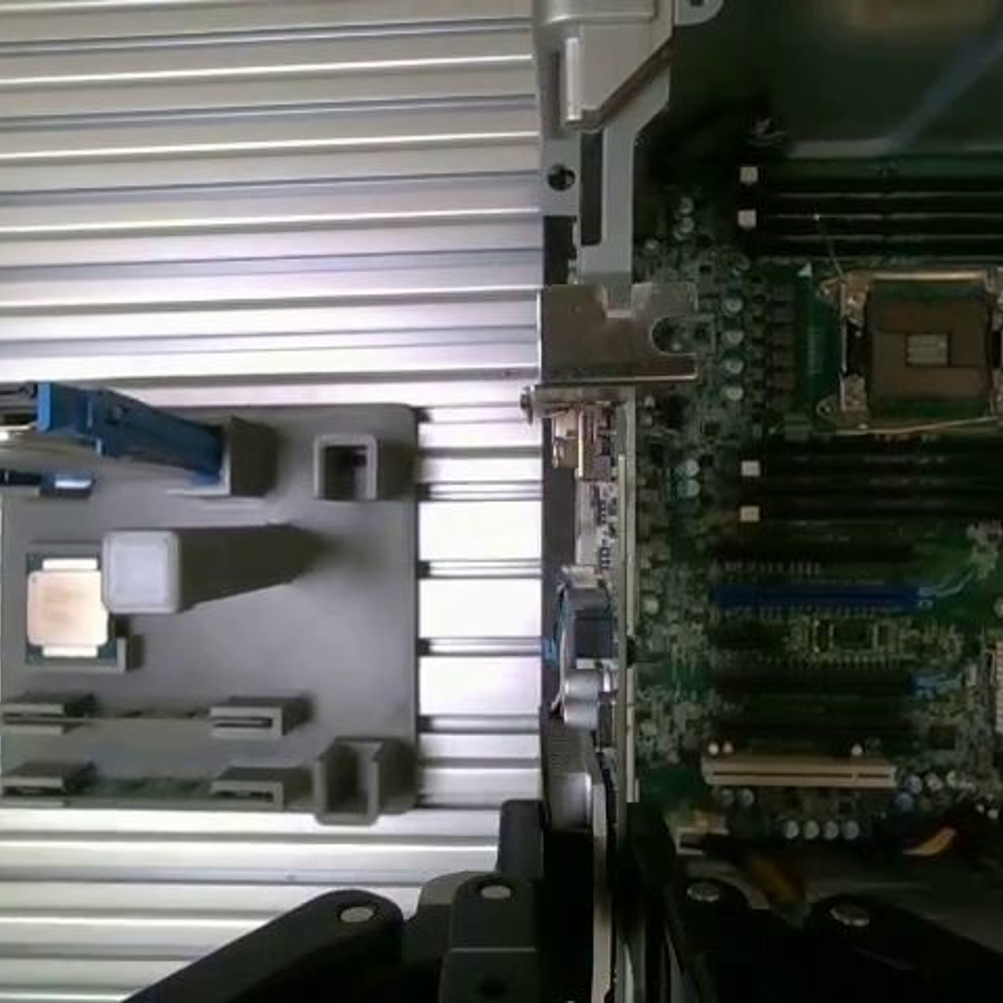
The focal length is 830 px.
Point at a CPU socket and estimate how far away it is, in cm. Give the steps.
Location: (939, 350)
Edge pixels: (927, 270), (932, 420)
Span in the image = sqrt((932 - 927)**2 + (420 - 270)**2) = 150 px
Actual span ~ 7.0 cm
Depth = focal length * actual span / span in the image = 830 * 7.0 / 150 = 38.7 cm
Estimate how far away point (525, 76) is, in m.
0.41
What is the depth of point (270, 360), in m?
0.42
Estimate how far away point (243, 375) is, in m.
0.42
